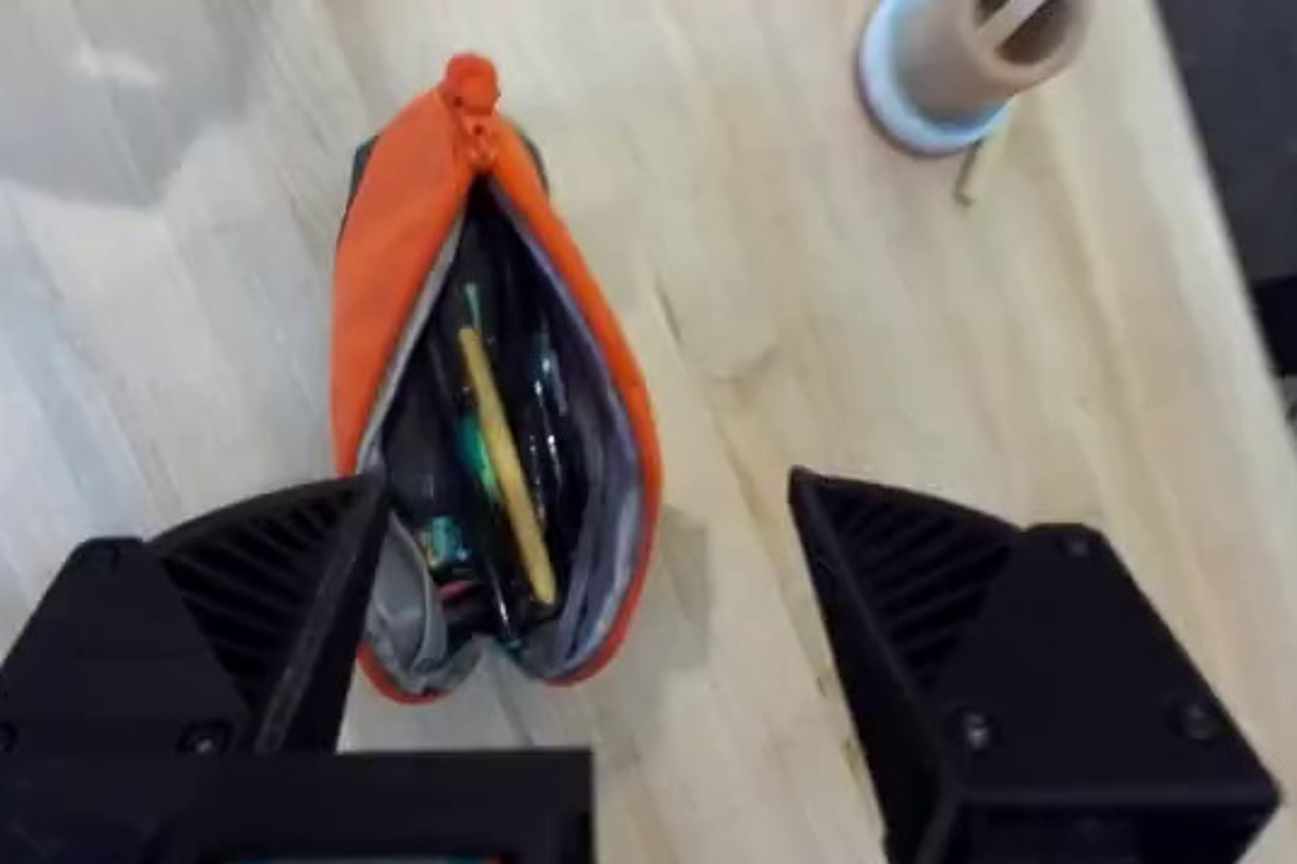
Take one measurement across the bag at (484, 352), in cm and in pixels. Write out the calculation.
Real size: about 22.2 cm
Endpoints: (449, 65), (524, 670)
Apparent size = sqrt((524 - 449)^2 + (670 - 65)^2) = 610 px
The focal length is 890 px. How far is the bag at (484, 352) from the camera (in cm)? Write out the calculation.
Distance = focal length * real size / apparent size = 890 * 22.2 / 610 = 32.4 cm
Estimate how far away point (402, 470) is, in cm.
34.6
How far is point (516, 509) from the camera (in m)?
0.340
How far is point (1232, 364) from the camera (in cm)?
48.0
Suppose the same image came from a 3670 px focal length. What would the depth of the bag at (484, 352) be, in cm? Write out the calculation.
Distance = focal length * real size / apparent size = 3670 * 22.2 / 610 = 133.6 cm
